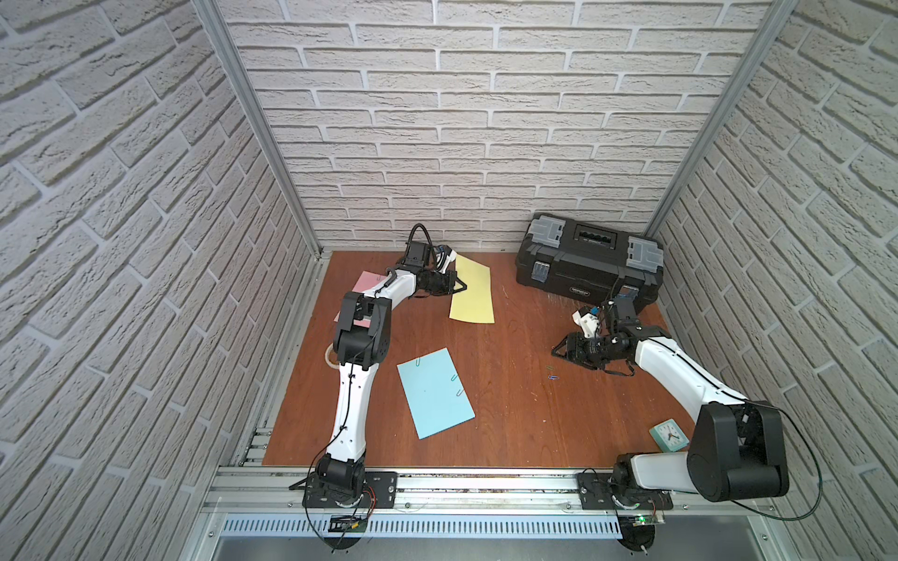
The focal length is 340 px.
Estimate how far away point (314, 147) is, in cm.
96.6
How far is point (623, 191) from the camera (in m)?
1.091
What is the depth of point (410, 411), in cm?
87.1
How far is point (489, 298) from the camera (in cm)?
109.6
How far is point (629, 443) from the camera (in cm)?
82.7
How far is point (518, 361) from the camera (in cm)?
96.8
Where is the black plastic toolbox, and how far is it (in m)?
(546, 237), 1.025 m
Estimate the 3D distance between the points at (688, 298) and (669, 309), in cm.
10.6
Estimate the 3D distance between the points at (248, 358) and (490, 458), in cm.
66.6
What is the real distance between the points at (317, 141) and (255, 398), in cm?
73.0
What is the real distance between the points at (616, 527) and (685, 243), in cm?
78.7
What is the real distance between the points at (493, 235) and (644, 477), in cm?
83.0
